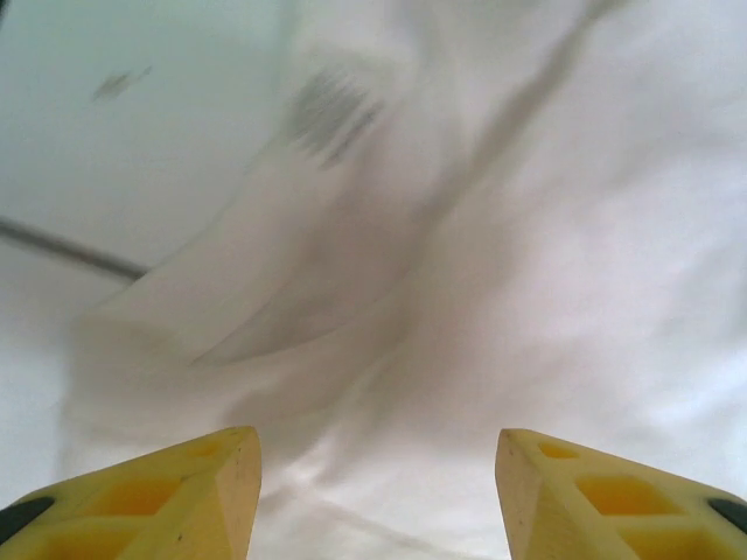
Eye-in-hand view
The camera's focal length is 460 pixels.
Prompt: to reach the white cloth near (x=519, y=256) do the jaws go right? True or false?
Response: true

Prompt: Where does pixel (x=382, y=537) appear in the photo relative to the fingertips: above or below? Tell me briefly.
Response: In the photo, pixel (x=382, y=537) is below the fingertips.

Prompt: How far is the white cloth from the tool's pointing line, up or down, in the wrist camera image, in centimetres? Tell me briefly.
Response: Approximately 1.6cm up.

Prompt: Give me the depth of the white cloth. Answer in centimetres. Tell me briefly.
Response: 14.4cm, roughly.

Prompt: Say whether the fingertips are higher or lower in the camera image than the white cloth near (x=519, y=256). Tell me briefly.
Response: The fingertips are lower in the camera image.

